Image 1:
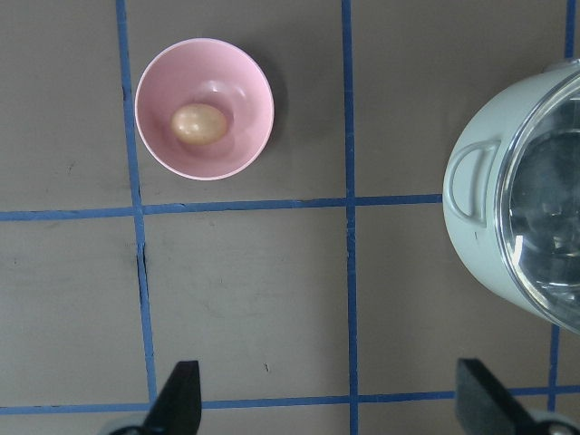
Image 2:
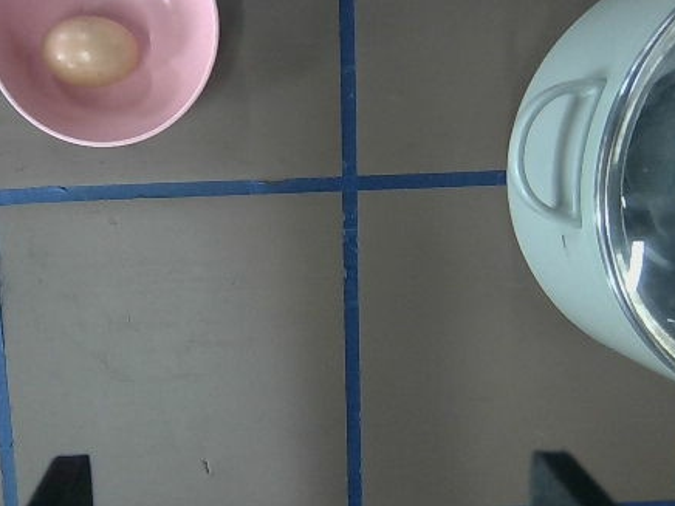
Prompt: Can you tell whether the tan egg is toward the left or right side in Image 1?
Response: Left

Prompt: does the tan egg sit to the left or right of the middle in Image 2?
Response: Left

